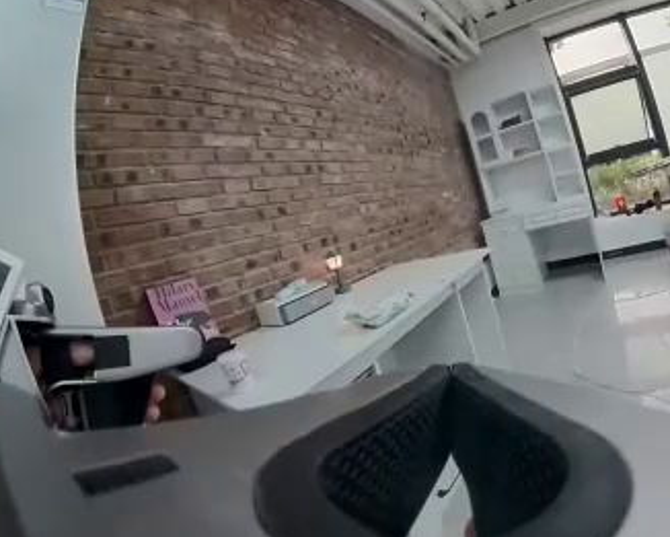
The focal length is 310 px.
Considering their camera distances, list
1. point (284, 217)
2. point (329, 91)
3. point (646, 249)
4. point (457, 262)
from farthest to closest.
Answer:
point (646, 249)
point (329, 91)
point (284, 217)
point (457, 262)

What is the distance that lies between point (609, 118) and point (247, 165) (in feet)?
11.440

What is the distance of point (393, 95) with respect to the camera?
2.061 metres

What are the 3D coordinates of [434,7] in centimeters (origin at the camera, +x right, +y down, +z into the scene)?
(62.7, -202.0, 182.3)

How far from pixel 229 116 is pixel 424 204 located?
1449mm

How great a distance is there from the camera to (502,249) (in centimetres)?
251.3

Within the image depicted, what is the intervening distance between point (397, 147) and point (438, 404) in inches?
83.81

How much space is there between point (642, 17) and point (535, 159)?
215.3 centimetres

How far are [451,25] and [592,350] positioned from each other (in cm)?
276.8

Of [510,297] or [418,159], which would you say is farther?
[510,297]

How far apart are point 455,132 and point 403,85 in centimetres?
92.9

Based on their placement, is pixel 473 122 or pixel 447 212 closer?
pixel 447 212

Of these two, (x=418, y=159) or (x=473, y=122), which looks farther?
(x=473, y=122)

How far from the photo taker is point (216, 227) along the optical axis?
113.6cm

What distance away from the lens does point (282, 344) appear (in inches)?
35.26

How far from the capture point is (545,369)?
4.490ft

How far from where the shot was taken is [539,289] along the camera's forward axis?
2.409 meters

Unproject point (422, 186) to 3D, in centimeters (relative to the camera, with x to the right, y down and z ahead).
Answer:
(62.2, -60.3, 217.7)

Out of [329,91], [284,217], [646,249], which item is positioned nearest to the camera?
[284,217]

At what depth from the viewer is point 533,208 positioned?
2.235 m

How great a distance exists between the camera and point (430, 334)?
1.265 metres

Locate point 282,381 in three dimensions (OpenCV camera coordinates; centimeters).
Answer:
(-11.0, 22.3, 64.5)

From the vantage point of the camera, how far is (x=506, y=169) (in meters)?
2.711
